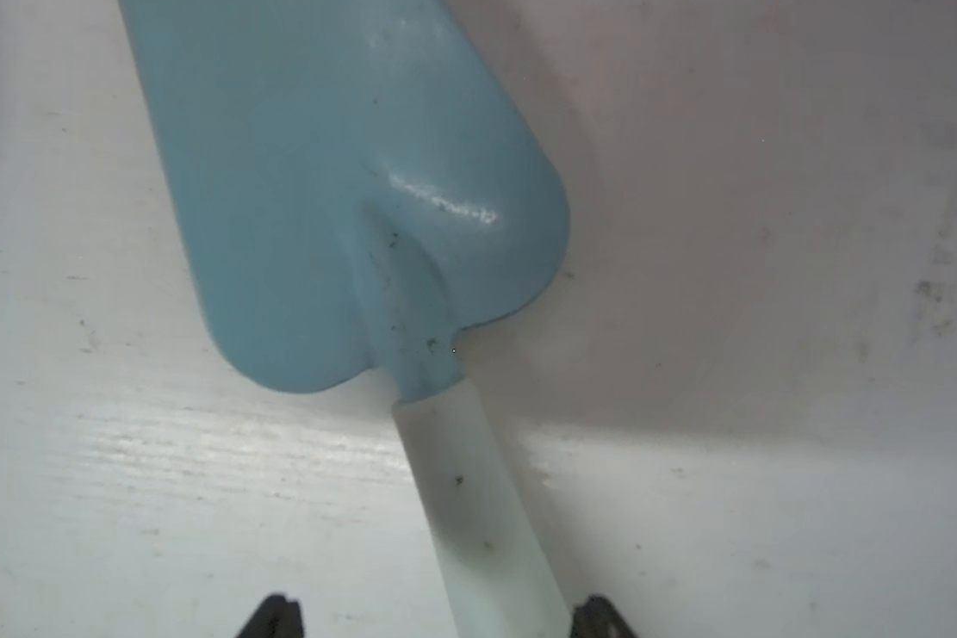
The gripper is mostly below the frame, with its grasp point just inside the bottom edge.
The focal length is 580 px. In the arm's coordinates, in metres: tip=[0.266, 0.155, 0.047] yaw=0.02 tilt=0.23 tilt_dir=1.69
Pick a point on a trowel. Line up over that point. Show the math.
Trowel: at (371, 206)
Spot straight below the gripper: (432, 561)
Error right in the image ≈ -0.012 m
Error up in the image ≈ 0.061 m
Image right, in the arm's axes = (cos(yaw), sin(yaw)) = (cos(0.02), sin(0.02)) = (1.000, 0.020)
Image up, in the arm's axes = (-sin(yaw), cos(yaw)) = (-0.020, 1.000)
Move = error right × image right + error up × image up = -0.012 × (1.000, 0.020) + 0.061 × (-0.020, 1.000) = (-0.013, 0.061) m
Target = tip + move = (0.266, 0.155) + (-0.013, 0.061) = (0.253, 0.216) m
Distance to move = √((-0.013)² + 0.061²) = 0.062 m
Lined up to begin with (within 0.02 m)? 0.062 ≥ 0.02, so no
